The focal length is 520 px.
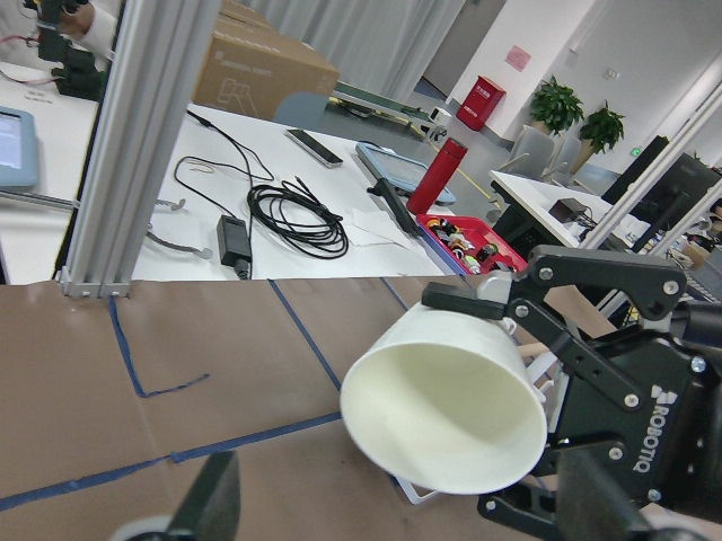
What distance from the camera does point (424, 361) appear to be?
30.8cm

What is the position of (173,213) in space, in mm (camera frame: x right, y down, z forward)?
(-330, -103, 907)

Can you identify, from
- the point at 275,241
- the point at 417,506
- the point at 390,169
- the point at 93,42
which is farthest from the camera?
the point at 390,169

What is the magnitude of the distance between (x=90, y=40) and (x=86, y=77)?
0.282 feet

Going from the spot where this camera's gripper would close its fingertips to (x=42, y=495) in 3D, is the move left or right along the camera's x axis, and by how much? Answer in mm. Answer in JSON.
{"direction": "left", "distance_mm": 270}

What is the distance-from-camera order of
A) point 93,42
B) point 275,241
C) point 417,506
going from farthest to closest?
point 93,42 > point 275,241 > point 417,506

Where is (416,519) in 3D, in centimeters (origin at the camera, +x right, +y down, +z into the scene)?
(5.9, 27.4, 58.2)

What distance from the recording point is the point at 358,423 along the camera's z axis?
30.2cm

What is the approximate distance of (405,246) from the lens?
126.6cm

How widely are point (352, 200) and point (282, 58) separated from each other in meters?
1.959

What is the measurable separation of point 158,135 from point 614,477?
0.452 metres

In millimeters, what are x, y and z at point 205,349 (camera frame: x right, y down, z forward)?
(-185, 91, 614)

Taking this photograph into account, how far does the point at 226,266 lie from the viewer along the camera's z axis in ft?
2.852

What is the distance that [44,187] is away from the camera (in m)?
0.794

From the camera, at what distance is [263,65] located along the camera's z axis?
113.47 inches

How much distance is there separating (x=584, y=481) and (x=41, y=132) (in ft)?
3.353

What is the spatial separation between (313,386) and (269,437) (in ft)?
0.340

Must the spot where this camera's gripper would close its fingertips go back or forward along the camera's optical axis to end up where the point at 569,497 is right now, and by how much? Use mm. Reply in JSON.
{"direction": "back", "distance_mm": 21}

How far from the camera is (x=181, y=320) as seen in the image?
0.629 metres

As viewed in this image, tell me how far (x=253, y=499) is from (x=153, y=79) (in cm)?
39.6

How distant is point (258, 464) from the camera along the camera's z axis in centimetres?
53.6

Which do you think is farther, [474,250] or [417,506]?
[474,250]

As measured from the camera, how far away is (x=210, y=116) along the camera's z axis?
1.274m

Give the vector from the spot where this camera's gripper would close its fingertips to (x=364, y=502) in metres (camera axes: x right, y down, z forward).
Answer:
(-0.011, 0.190, 0.404)

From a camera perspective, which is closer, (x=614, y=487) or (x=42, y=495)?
(x=614, y=487)

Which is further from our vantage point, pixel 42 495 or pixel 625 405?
pixel 42 495

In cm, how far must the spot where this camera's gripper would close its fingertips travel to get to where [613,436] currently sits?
15.8
